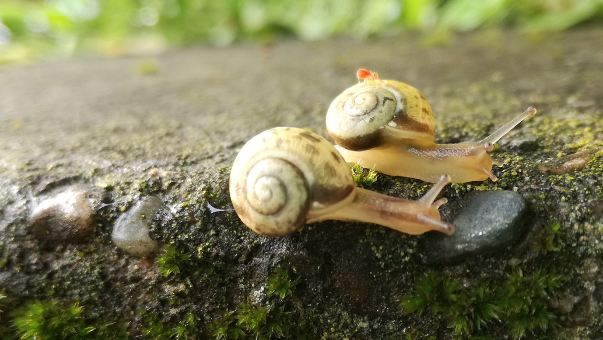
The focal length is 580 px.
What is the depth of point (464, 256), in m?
0.065
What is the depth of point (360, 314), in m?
0.068
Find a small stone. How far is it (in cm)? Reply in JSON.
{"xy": [482, 226], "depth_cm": 6.4}
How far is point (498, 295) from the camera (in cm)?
6.5
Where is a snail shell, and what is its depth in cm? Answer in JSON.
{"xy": [287, 180], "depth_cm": 6.3}
